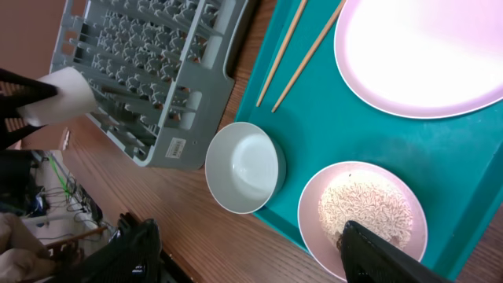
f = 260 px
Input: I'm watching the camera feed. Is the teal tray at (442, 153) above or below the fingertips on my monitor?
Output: above
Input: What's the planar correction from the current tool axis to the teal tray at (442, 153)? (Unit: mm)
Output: 190 millimeters to the right, 44 millimeters down
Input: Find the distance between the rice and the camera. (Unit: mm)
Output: 281 millimeters
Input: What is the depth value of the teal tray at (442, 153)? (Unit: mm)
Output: 249 millimeters
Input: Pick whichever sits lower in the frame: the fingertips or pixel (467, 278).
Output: pixel (467, 278)
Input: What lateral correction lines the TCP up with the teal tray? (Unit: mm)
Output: 190 millimeters to the right
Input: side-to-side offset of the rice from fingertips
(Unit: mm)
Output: 125 millimeters to the right
